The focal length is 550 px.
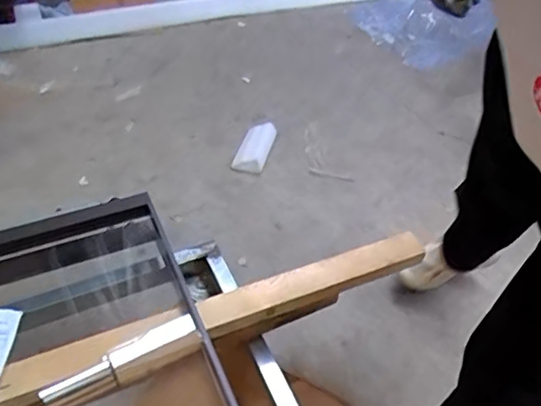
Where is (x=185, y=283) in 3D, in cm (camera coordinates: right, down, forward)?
(-17.7, 16.9, 115.4)

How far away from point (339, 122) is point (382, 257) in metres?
0.914

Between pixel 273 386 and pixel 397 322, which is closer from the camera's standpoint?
pixel 273 386

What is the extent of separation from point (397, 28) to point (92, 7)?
1.287m

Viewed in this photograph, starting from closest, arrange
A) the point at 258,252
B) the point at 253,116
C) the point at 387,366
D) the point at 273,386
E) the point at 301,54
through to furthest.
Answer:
the point at 273,386 → the point at 387,366 → the point at 258,252 → the point at 253,116 → the point at 301,54

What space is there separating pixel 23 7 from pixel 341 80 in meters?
1.214

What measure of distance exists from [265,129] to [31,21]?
1020mm

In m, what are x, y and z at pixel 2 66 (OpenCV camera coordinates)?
(-0.913, -0.464, 1.875)

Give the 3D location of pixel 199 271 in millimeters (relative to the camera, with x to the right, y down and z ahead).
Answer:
(-153, 146, 1181)

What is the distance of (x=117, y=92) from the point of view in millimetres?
1887

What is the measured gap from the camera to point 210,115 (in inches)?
73.19

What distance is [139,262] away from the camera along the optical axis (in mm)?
1132

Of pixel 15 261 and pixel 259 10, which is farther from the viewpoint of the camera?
pixel 259 10

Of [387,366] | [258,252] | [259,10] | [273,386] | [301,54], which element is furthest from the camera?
[259,10]

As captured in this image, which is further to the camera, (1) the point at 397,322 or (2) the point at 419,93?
(2) the point at 419,93

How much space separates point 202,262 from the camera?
1.182m

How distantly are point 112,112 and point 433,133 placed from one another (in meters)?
1.062

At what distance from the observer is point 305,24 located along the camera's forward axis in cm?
229.3

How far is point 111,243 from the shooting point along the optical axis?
1122mm

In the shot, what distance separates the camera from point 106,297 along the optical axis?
3.674ft

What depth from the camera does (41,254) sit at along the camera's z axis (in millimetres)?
1067

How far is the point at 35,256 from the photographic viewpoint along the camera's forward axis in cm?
106.5

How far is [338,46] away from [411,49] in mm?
302
